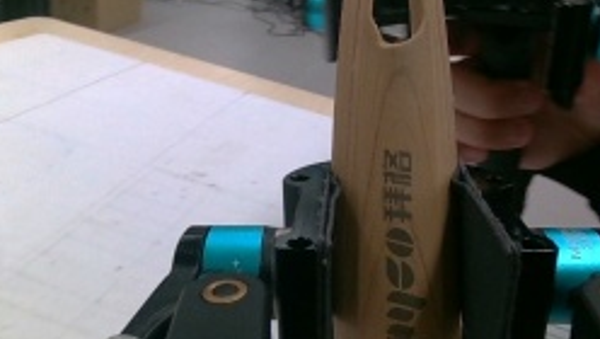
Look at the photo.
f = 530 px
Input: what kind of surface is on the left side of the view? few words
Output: White tabletop with a tan edge
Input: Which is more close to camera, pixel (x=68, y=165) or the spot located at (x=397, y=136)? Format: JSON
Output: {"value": "spot located at (x=397, y=136)"}
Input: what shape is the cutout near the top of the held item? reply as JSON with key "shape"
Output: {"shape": "elongated slot with a rounded bottom"}
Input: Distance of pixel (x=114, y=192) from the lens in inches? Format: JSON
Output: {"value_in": 14.8}
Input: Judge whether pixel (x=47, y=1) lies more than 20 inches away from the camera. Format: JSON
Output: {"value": true}
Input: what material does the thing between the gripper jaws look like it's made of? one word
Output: Wood
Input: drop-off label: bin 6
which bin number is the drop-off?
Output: The drop-off is bin 6.
